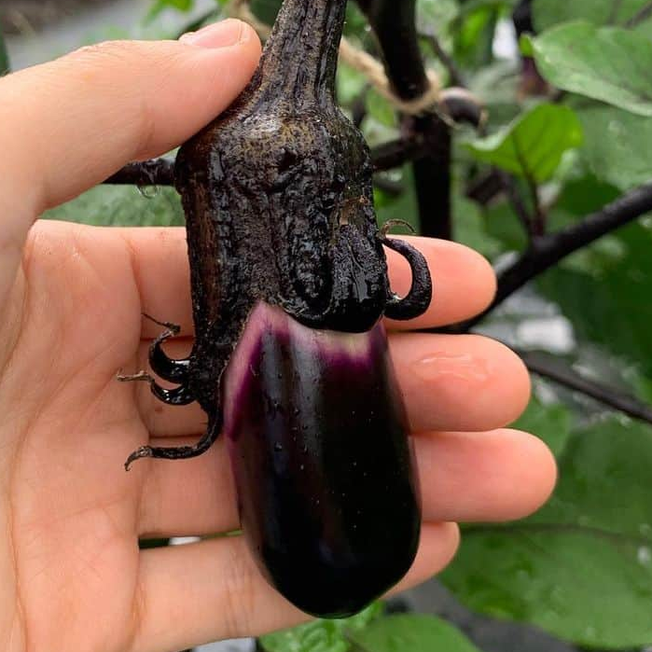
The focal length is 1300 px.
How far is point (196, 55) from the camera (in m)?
0.24
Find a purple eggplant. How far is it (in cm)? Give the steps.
Pixel: (321, 461)
Opposite edges: (284, 313), (353, 612)
Size in the image = √((353 − 284)² + (612 − 313)²) = 307 px
Real size ≈ 5.6 cm
Distance = focal length × real size ÷ size in the image = 1300 × 5.6 ÷ 307 = 23.7 cm
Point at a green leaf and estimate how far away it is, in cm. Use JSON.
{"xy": [627, 551], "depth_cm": 35.7}
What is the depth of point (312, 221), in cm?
22.6
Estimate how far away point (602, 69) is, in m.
0.28
